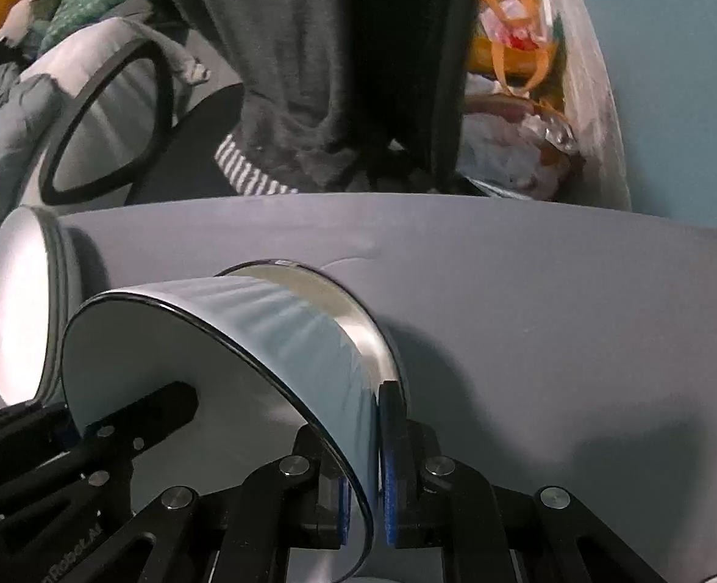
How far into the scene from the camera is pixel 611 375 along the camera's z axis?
0.14 metres

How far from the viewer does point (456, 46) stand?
0.12m

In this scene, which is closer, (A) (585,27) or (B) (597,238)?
(B) (597,238)

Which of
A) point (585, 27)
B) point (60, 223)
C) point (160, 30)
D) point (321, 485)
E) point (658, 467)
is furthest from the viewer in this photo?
point (160, 30)

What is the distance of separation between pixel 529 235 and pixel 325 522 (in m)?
0.14

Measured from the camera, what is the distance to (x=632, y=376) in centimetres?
13.7

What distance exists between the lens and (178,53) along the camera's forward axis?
89.4 cm

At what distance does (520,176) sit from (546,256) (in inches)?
17.32

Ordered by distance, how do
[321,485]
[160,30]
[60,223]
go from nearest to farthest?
[321,485] < [60,223] < [160,30]

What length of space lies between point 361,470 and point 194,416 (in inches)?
3.73

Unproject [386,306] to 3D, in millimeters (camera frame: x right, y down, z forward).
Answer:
(13, 7, 171)

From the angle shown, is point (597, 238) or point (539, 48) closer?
point (597, 238)

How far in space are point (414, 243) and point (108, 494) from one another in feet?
0.52

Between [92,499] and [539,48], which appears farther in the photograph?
[539,48]

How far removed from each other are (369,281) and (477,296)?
0.162 ft

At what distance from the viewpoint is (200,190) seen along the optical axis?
43.4 cm

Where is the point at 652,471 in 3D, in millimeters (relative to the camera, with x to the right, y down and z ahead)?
(145, 88, 128)

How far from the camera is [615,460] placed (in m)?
0.14

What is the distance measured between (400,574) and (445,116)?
0.731 feet

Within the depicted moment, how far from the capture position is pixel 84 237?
0.764 ft

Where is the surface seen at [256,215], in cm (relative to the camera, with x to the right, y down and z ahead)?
(-5.4, -4.1, 19.3)

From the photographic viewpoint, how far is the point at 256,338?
0.274 ft

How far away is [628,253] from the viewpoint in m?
0.14
